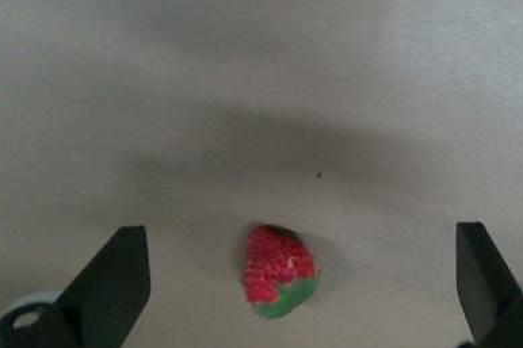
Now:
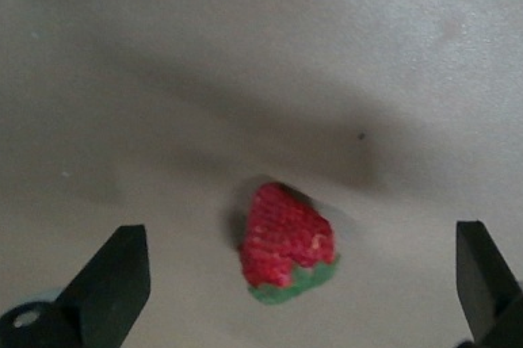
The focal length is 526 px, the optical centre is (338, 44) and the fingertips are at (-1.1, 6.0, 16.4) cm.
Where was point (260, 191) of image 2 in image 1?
[251, 233]
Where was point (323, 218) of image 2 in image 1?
[301, 245]
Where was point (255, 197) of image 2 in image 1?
[247, 238]
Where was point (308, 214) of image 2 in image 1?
[285, 243]
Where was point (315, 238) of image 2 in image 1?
[289, 260]
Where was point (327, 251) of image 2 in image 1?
[302, 268]
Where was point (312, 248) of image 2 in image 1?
[288, 268]
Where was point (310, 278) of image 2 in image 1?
[292, 292]
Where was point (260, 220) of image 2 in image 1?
[251, 254]
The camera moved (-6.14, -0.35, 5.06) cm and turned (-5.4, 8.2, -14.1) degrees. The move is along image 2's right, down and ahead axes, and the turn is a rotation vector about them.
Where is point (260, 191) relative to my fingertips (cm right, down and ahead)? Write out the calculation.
In image 1: (251, 233)
Lens distortion: small
Without the rotation = (251, 233) rotated by (5.4, -8.2, 14.1) degrees = (137, 149)
Disparity in x = 137 - 260 = -123 px
Pixels from centre = 137 - 338 = -201 px
Depth = (focal length * move right - pixels from centre * move ahead) / disparity = (526 * (-6.14) - (-201) * 5.06) / (-123) = (-3229.64 - (-1017.06)) / (-123) = -2212.58 / (-123) = 18.0 cm
Right of the camera = (x - centre x) * depth / focal length = (260 - 338) * 18.0 / 526 = -2.7 cm
Down from the camera = (y - centre y) * depth / focal length = (191 - 44) * 18.0 / 526 = 5.0 cm
From the fingertips = (right, down, depth) - fingertips = (-2.7, 5.0, 18.0) - (-1.1, 6.0, 16.4) = (-1.6, -1.0, 1.6) cm
Is that point where the fingertips would close? no
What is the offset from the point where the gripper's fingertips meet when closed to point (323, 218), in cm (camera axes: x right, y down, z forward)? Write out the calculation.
In image 1: (301, 245)
Lens distortion: small
Without the rotation = (301, 245) rotated by (5.4, -8.2, 14.1) degrees = (185, 171)
Disparity in x = 185 - 323 = -138 px
Pixels from centre = 185 - 338 = -153 px
Depth = (focal length * move right - pixels from centre * move ahead) / disparity = (526 * (-6.14) - (-153) * 5.06) / (-138) = (-3229.64 - (-774.18)) / (-138) = -2455.46 / (-138) = 17.8 cm
Right of the camera = (x - centre x) * depth / focal length = (323 - 338) * 17.8 / 526 = -0.5 cm
Down from the camera = (y - centre y) * depth / focal length = (218 - 44) * 17.8 / 526 = 5.9 cm
From the fingertips = (right, down, depth) - fingertips = (-0.5, 5.9, 17.8) - (-1.1, 6.0, 16.4) = (0.6, -0.1, 1.4) cm
Is that point where the fingertips would close? maybe
